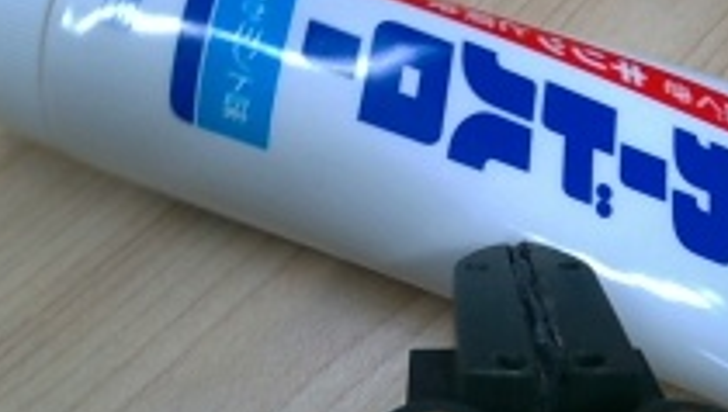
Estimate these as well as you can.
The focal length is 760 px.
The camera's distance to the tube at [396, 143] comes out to 4.3 inches.
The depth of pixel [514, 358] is 2.9 inches.
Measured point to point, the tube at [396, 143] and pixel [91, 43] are 1.8 inches apart.
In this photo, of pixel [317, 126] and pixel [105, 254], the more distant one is pixel [105, 254].
